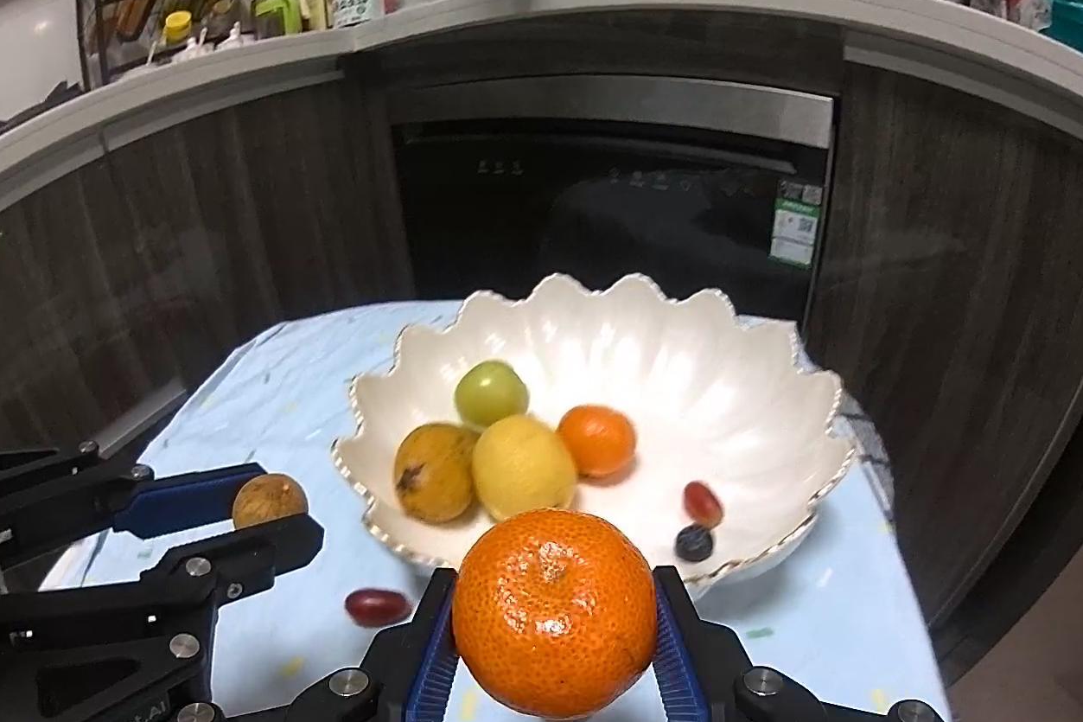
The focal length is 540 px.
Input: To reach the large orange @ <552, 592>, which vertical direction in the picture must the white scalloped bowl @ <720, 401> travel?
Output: down
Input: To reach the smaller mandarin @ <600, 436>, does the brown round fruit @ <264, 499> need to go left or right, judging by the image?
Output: right
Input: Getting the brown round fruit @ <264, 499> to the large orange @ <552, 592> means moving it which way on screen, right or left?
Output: right
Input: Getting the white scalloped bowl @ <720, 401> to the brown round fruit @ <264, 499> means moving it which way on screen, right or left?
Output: left
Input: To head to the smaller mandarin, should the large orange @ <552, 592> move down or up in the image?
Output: up
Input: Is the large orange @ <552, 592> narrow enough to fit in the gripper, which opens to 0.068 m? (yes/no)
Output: yes
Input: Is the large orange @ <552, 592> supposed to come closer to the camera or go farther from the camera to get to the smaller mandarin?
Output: farther
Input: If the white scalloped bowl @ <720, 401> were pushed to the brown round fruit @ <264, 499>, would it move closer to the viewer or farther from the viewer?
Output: closer
